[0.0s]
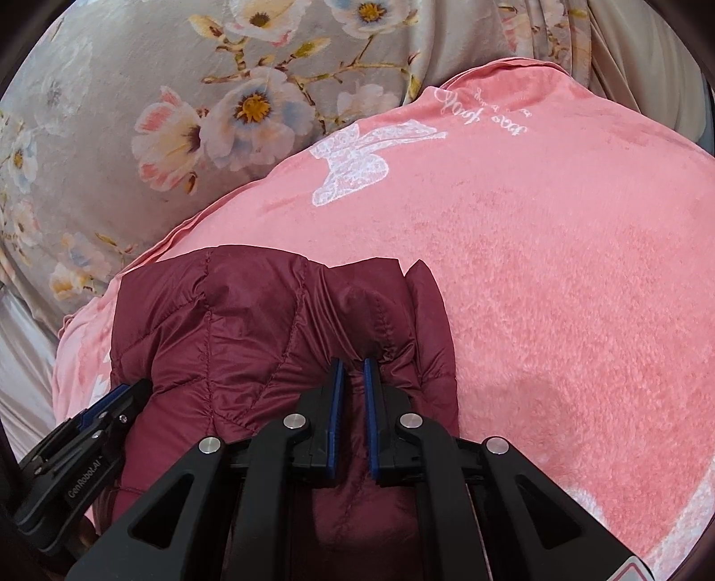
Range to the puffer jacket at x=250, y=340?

0.120 m.

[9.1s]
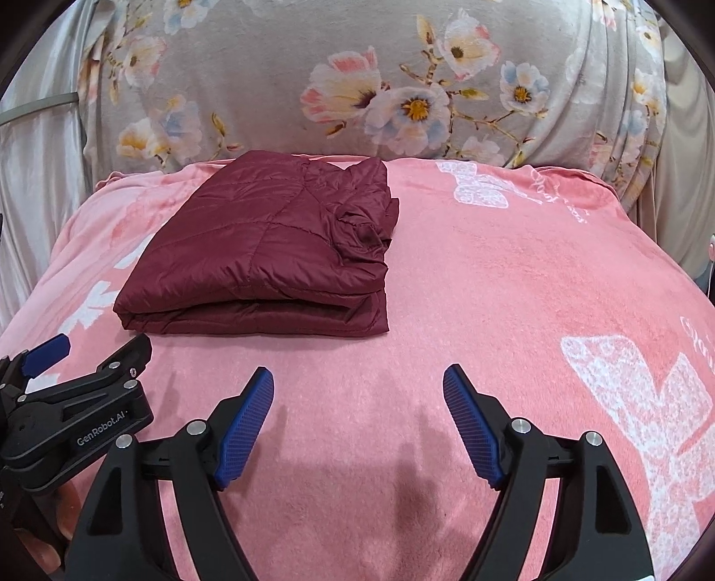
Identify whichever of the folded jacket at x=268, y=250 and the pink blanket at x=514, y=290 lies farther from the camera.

The pink blanket.

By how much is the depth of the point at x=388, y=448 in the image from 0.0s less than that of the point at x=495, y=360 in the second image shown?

0.107 m.

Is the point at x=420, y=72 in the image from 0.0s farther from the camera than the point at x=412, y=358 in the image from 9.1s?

Yes.

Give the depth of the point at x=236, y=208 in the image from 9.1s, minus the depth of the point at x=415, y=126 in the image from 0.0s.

-0.190 m.

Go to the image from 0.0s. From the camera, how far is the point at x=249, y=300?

0.126 m.

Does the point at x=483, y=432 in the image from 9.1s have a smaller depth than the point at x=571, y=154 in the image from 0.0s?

Yes.

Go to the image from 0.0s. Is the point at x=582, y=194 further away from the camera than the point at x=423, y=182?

No.

